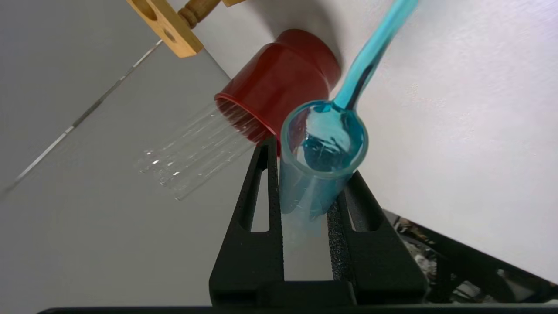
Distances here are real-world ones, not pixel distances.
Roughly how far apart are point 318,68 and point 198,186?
1.045 feet

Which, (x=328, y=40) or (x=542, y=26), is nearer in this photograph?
(x=542, y=26)

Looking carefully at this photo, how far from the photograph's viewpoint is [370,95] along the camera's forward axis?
0.859 ft

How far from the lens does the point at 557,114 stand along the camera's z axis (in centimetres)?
16.2

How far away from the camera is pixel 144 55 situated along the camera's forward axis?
0.376 metres

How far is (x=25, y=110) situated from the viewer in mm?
319

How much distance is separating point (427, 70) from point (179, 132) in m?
0.347

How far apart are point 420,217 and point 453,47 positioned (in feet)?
1.012

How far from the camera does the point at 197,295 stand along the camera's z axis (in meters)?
0.521

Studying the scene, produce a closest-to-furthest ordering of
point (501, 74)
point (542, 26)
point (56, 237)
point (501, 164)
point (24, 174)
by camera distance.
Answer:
point (542, 26) < point (501, 74) < point (501, 164) < point (24, 174) < point (56, 237)

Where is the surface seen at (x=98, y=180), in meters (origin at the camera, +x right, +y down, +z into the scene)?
(-0.242, 0.035, 0.380)

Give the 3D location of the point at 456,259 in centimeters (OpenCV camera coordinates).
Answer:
(63.9, 36.9, 98.6)

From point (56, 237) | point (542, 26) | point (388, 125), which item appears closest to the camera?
point (542, 26)

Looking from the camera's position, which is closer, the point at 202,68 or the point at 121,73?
the point at 121,73

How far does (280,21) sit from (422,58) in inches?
5.04

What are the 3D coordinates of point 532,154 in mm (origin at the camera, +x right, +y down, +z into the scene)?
(179, 0, 195)

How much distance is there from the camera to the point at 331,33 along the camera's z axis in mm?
227

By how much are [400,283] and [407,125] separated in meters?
0.224

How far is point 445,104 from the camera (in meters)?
0.210

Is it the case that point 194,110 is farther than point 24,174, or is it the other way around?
point 194,110

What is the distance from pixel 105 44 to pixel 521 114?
1.381 feet

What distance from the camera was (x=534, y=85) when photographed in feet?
0.517

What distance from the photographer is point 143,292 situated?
457mm
